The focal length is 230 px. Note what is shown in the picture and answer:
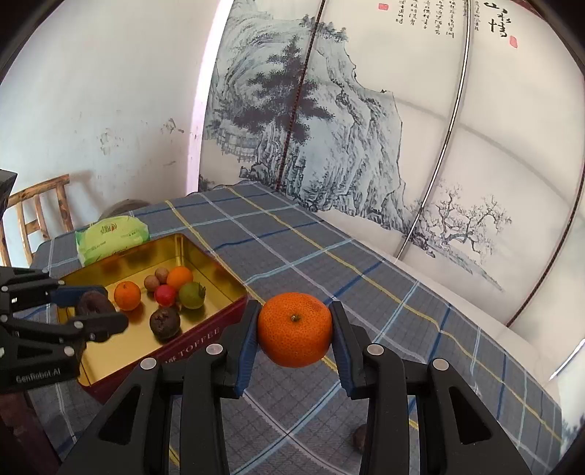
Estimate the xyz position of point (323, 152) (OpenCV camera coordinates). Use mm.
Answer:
(99, -311, 685)

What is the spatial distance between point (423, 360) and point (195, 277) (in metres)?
0.390

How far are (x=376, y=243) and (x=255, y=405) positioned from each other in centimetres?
62.8

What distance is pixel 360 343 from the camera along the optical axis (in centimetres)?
8.5

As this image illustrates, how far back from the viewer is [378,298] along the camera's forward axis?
1.311 ft

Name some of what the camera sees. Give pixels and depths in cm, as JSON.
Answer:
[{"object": "checked worktop", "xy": [421, 311], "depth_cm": 38.9}, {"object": "tangerine", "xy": [294, 329], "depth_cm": 9.5}]

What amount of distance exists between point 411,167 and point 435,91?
0.258m

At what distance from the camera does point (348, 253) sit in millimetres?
520

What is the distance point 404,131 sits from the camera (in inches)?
20.96

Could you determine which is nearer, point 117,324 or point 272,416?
point 117,324

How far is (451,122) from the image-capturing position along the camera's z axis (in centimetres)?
44.4

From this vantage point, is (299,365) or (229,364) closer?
(229,364)

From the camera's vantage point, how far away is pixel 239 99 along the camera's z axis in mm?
755

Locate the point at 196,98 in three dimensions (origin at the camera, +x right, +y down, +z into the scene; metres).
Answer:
(-0.479, -0.738, 0.856)

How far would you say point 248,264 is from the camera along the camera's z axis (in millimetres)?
396

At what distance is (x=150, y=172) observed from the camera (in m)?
0.884

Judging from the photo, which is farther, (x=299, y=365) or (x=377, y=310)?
(x=377, y=310)

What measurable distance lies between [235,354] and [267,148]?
81.9 centimetres
